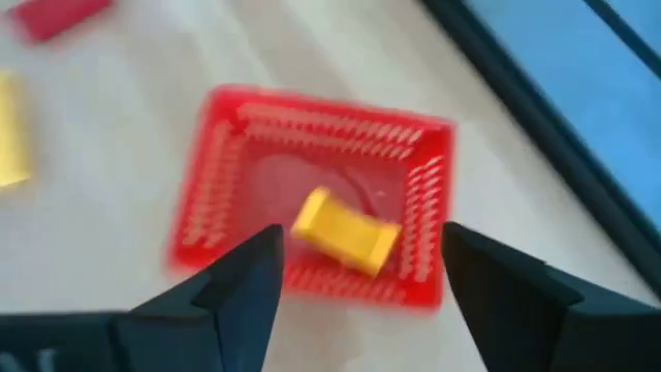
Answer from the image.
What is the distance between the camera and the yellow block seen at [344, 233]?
0.213 m
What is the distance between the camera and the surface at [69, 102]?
0.256 m
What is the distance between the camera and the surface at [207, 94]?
0.262 m
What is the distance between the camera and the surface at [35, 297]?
0.223 m
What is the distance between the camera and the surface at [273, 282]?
0.093 m
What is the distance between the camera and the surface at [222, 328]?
0.061 m
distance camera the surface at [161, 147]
0.250 m
